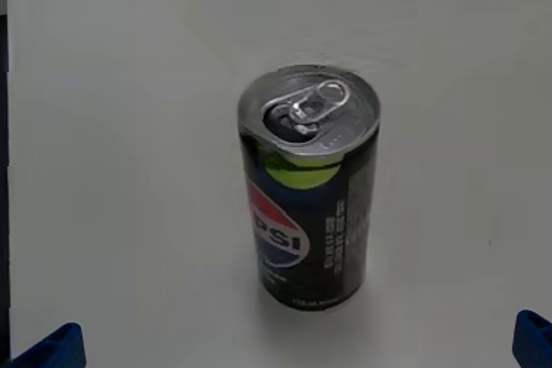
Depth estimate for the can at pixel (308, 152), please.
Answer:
About 19.5 cm.
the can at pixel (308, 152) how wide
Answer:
4.7 cm or so.
